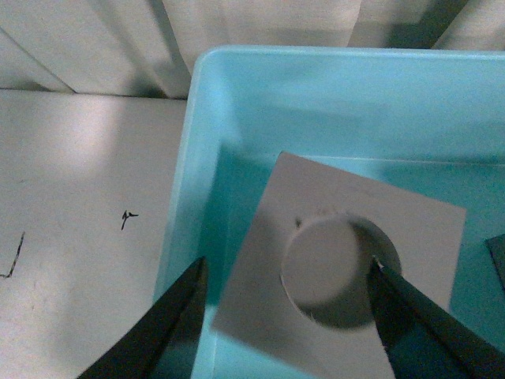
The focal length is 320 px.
Across the image, toward the box at [411, 120], which way does the small dark scribble at [127, 215] need to go? Left or right? right
If the gripper moves 8in forward, will its fingertips undershoot the box at [411, 120]? no
Say the robot moves its gripper 3.1in forward in the direction it's pointing. Would the fingertips end up short of where they'd be level with the small dark scribble at [127, 215]? yes
To get to the box at [411, 120], what vertical direction in the photo does the small dark scribble at [127, 215] need to move in? up
